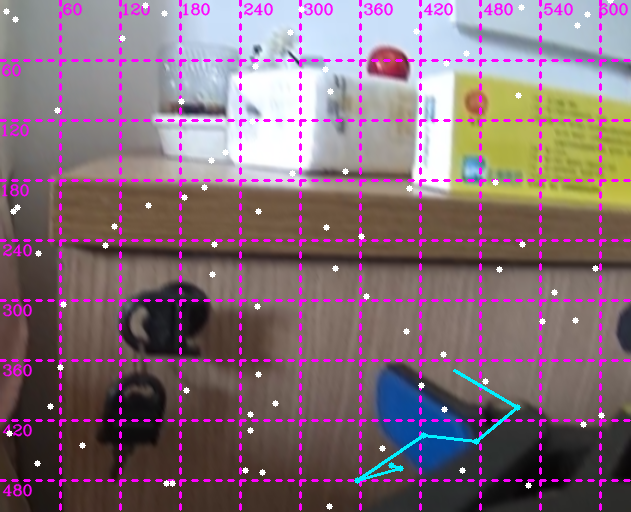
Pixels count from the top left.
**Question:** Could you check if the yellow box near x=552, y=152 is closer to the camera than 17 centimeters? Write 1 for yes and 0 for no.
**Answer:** 0

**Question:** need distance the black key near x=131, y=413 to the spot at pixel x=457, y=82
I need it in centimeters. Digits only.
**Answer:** 19.4

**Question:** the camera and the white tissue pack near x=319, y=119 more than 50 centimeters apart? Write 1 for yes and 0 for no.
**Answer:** 0

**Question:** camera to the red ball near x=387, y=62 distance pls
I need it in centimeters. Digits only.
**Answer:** 40.8

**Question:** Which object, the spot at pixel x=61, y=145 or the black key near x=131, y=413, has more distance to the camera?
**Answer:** spot at pixel x=61, y=145

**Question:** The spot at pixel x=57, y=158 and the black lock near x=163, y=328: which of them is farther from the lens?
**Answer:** spot at pixel x=57, y=158

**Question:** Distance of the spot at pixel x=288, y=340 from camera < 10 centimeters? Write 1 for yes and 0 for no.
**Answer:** 0

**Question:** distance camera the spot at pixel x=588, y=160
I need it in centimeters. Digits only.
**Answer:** 27.9

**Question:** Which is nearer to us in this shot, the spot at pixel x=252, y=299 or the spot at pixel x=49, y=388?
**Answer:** spot at pixel x=252, y=299

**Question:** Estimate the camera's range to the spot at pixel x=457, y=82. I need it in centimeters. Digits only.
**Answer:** 25.6

